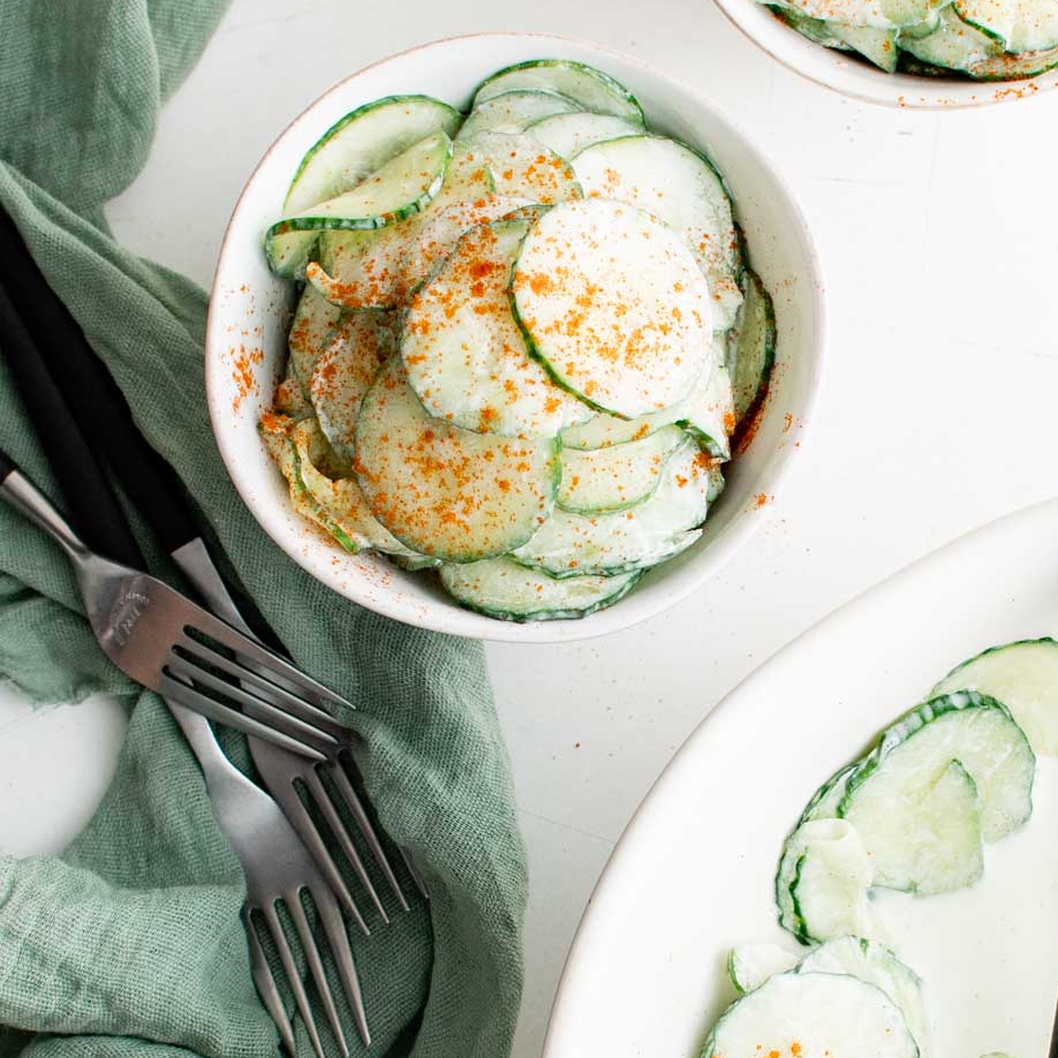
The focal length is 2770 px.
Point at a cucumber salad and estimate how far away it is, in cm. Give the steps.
Position in the image: (515, 338)
Endpoints: (495, 73), (536, 617)
Size in the image = sqrt((536 - 495)**2 + (617 - 73)**2) = 546 px
Real size ~ 10.4 cm
Distance from the camera = focal length * real size / size in the image = 2770 * 10.4 / 546 = 52.8 cm
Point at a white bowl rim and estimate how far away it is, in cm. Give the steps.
Position in the image: (671, 571)
Endpoints: (428, 627), (645, 60)
Size in the image = sqrt((645 - 428)**2 + (627 - 60)**2) = 607 px
Real size ~ 11.7 cm
Distance from the camera = focal length * real size / size in the image = 2770 * 11.7 / 607 = 53.4 cm
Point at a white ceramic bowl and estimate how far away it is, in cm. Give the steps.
Position in the image: (272, 301)
Endpoints: (206, 371), (824, 301)
Size in the image = sqrt((824 - 206)**2 + (371 - 301)**2) = 622 px
Real size ~ 12.1 cm
Distance from the camera = focal length * real size / size in the image = 2770 * 12.1 / 622 = 53.9 cm
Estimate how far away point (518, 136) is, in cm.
53.6
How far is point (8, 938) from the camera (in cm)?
56.3
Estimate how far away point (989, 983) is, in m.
0.557
